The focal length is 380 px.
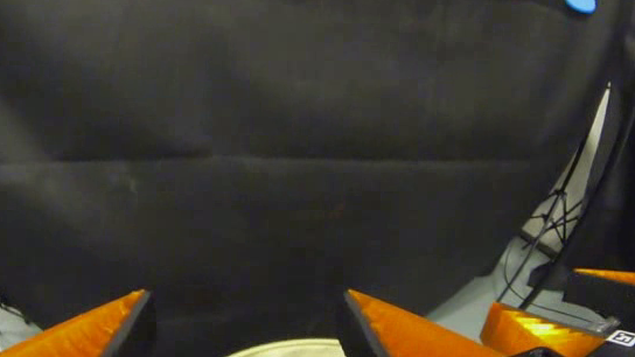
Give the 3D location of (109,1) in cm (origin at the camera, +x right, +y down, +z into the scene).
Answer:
(-23.4, -22.8, 33.3)

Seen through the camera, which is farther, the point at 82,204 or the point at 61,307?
the point at 61,307

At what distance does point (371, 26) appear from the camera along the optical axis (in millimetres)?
467

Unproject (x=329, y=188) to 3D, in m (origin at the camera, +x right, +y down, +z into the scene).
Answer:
(0.018, 0.017, 0.534)

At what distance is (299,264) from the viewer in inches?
22.69

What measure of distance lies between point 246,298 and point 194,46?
439 millimetres

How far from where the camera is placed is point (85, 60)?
349 mm

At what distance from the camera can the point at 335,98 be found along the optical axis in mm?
490

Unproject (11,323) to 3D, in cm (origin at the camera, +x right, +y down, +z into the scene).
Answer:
(-72.9, 46.2, 63.8)

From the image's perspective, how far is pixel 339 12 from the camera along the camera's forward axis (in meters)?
0.45

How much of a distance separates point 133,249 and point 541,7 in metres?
0.82

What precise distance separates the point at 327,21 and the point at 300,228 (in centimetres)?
33.1

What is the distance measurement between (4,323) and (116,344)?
95.1 cm

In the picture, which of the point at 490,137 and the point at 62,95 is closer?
the point at 62,95

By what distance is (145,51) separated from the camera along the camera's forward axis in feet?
1.24

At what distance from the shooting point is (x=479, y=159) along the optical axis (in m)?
0.62

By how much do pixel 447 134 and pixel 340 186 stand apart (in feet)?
0.66

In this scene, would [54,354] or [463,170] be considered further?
[463,170]

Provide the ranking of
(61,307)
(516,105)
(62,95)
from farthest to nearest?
(516,105) > (61,307) > (62,95)

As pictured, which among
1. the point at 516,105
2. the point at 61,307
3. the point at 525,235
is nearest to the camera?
the point at 61,307

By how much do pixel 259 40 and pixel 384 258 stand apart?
452mm

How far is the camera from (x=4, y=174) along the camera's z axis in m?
0.34

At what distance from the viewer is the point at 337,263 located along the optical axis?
59.9cm
